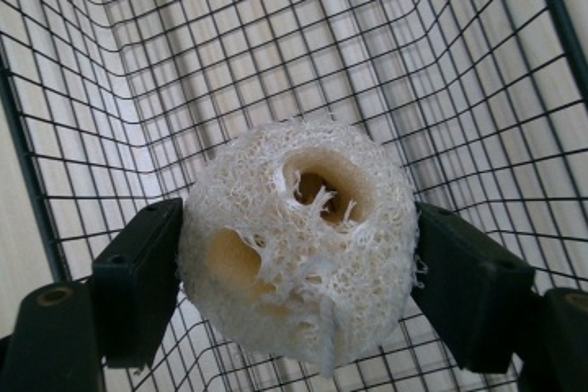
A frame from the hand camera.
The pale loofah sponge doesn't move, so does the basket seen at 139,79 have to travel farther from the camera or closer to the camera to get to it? closer
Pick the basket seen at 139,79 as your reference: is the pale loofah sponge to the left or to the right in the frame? right
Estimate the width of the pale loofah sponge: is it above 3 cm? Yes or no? Yes.
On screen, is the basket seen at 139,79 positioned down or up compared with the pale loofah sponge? up
